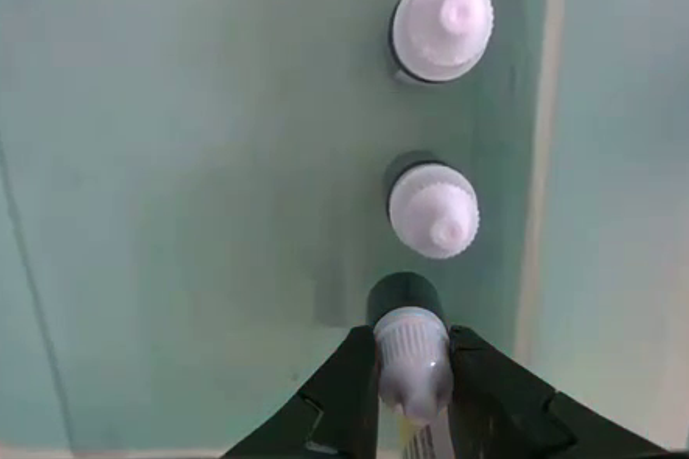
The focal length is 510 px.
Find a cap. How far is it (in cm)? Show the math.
Pixel: (431, 196)
Edge pixels: (433, 164), (433, 257)
Size in the image = 257 - 164 = 93 px
Actual size ≈ 1.8 cm
Depth = focal length · actual size / size in the image = 510 · 1.8 / 93 = 9.9 cm
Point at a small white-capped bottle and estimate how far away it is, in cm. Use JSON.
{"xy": [442, 21], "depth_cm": 8.2}
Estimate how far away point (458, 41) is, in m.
0.085
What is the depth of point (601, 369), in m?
0.150
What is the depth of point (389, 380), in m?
0.093
